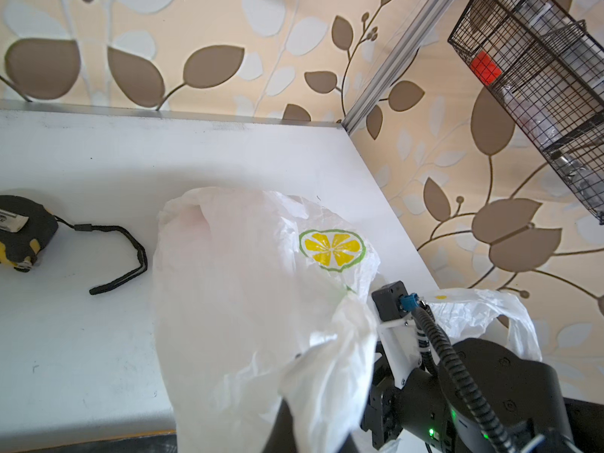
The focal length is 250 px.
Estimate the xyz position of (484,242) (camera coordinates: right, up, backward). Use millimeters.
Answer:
(426, -35, -568)

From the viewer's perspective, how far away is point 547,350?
0.510 meters

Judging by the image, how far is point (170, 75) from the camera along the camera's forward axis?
17.07 inches

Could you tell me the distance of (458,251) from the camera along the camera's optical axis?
2.021 feet

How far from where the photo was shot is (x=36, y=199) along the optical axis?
1.023 feet

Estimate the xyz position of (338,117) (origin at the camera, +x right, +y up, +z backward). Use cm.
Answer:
(11.0, 30.1, -74.4)

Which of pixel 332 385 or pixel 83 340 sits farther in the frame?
pixel 83 340

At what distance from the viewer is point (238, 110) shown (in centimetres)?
55.5

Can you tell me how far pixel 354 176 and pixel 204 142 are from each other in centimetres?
36.1

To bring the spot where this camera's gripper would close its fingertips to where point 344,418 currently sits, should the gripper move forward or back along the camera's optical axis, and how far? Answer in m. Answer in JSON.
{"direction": "back", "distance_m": 0.030}

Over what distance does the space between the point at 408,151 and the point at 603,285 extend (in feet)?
1.489

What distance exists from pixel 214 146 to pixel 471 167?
0.557 metres

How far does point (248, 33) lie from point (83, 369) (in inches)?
19.23

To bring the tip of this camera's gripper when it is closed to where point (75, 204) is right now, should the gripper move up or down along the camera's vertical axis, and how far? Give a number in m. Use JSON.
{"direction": "up", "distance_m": 0.077}

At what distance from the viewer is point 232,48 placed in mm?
443

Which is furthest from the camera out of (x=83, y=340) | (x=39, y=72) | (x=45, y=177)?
(x=39, y=72)

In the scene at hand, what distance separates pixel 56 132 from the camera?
1.170 feet

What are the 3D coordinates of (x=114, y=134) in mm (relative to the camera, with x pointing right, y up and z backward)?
(-282, 130, -395)

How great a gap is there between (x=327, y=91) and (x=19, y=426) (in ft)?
2.294

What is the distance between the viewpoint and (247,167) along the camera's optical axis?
49.0cm

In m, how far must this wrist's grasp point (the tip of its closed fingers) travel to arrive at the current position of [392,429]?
0.218

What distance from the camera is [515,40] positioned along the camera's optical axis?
1.351 ft

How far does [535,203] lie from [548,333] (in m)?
0.257

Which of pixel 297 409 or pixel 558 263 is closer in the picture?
pixel 297 409

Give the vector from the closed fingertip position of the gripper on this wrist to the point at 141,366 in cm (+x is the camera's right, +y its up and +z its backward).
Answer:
(-17.7, -9.2, -18.9)

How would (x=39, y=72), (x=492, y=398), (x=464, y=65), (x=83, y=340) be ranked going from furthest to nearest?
(x=464, y=65) > (x=39, y=72) > (x=83, y=340) > (x=492, y=398)

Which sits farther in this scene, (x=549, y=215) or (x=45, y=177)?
(x=549, y=215)
